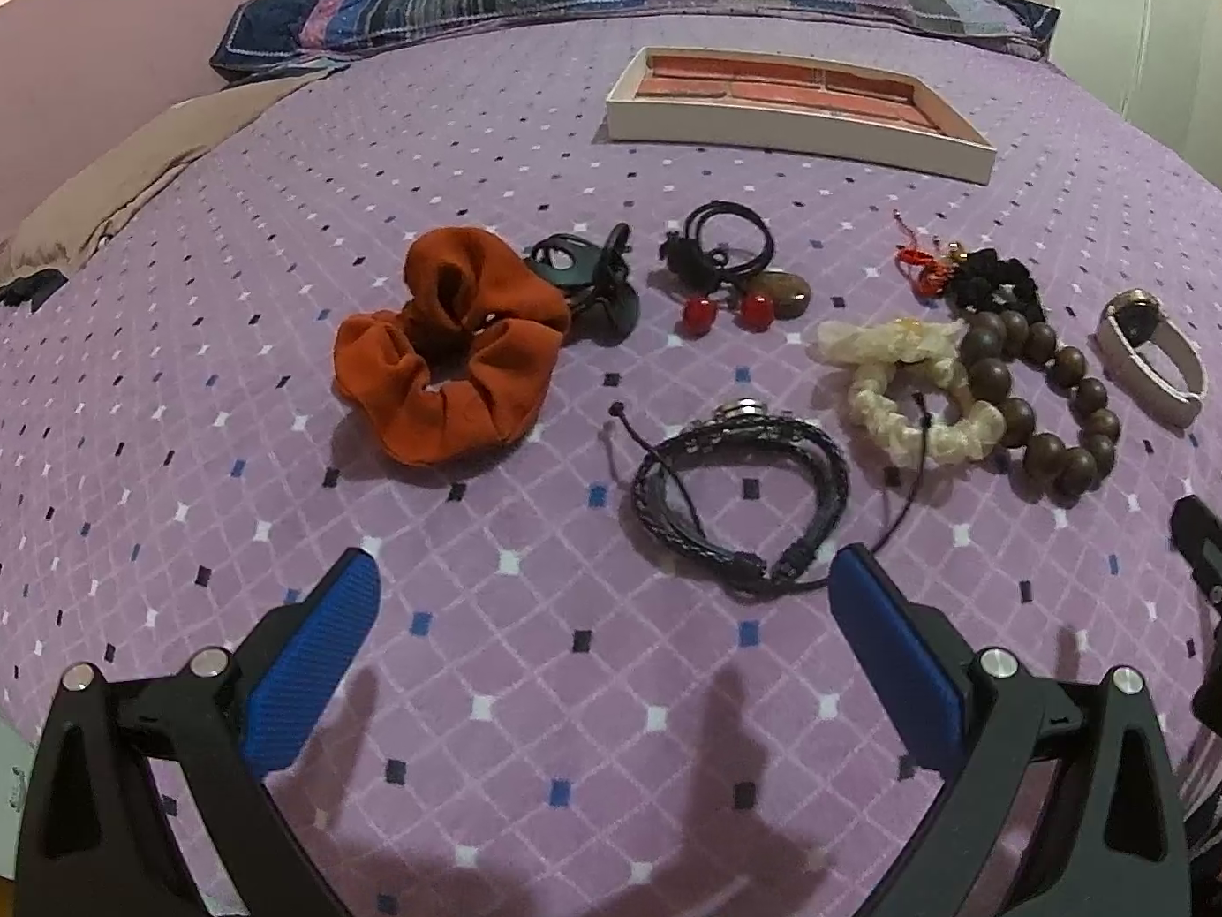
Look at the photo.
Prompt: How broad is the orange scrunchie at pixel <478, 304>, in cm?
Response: 8.4 centimeters.

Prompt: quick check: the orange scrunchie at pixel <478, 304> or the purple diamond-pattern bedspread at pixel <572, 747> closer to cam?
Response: The purple diamond-pattern bedspread.

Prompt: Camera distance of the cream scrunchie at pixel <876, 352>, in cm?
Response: 18.8 centimeters.

